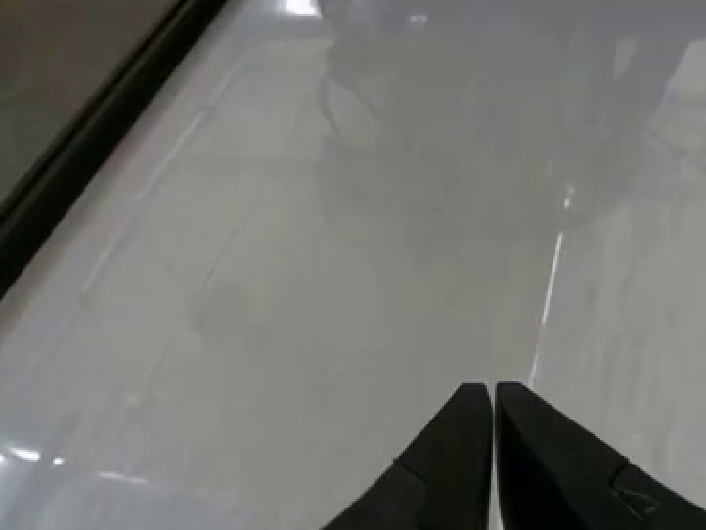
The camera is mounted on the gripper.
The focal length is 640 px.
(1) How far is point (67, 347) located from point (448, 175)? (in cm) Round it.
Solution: Approx. 19 cm.
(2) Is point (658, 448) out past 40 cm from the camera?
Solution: No.
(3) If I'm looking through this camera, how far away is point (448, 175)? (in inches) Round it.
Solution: Approx. 12 in.
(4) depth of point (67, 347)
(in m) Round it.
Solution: Approx. 0.30 m.
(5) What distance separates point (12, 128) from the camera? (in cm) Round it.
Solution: Approx. 222 cm.
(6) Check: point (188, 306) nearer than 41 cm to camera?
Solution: Yes.
